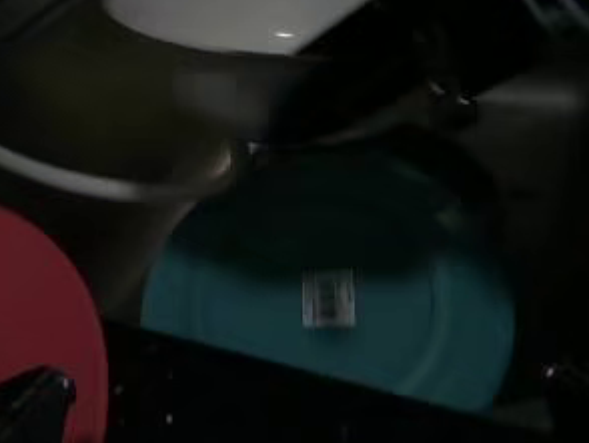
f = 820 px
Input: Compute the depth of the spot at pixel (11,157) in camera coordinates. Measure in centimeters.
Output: 40.2 cm.
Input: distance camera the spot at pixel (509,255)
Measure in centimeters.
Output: 45.8 cm.
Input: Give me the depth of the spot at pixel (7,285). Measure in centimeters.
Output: 20.0 cm.
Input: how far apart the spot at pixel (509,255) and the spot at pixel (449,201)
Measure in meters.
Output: 0.049 m.
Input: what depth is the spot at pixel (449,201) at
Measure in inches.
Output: 19.0 in.
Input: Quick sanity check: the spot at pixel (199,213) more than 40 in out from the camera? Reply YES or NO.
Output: NO.
